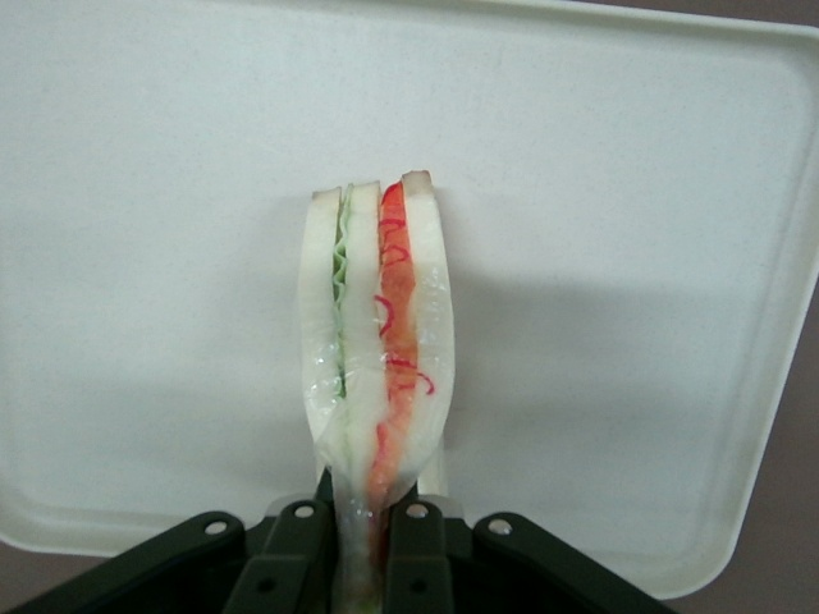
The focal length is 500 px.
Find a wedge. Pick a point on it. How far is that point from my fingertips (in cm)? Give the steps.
Where the fingertips would meet: pixel (376, 472), depth ≈ 16.3 cm
Wedge: pixel (379, 371), depth ≈ 13.3 cm
Forward = object depth - fingertip depth = 13.3 - 16.3 = -3.0 cm
Right of the fingertips ≈ 0.3 cm
Down from the fingertips ≈ -3.7 cm
Straight-line distance = √(forward² + right² + down²) = √((-3.0)² + 0.3² + (-3.7)²) = 4.8 cm
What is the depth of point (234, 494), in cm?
24.9
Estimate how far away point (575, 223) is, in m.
0.214
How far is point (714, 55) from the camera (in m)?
0.198
